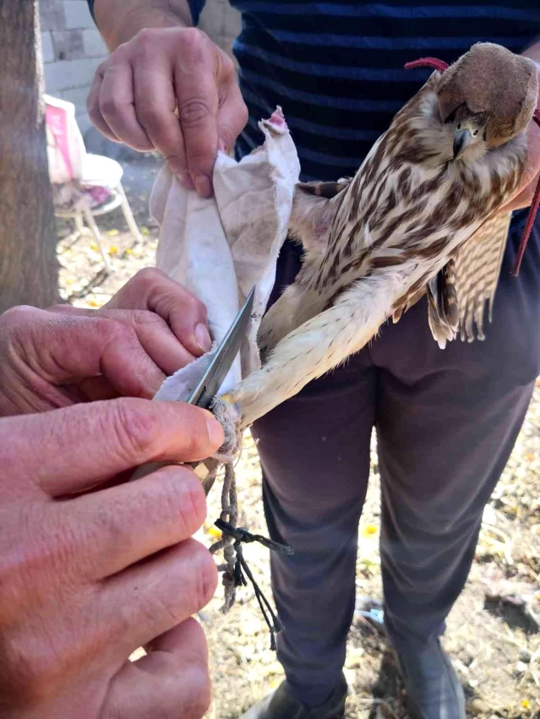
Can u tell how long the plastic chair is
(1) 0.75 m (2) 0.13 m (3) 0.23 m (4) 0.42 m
(1) 0.75 m
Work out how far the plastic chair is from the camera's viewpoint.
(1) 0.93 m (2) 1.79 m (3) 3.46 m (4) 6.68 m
(3) 3.46 m
